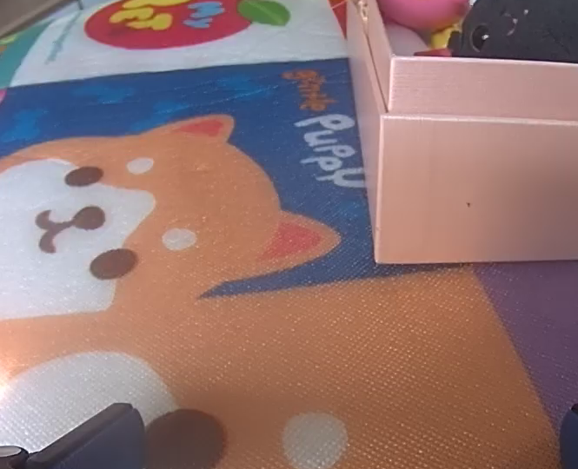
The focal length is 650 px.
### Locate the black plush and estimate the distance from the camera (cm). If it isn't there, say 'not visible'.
<548, 26>, 19cm

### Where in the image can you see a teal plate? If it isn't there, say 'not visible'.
not visible

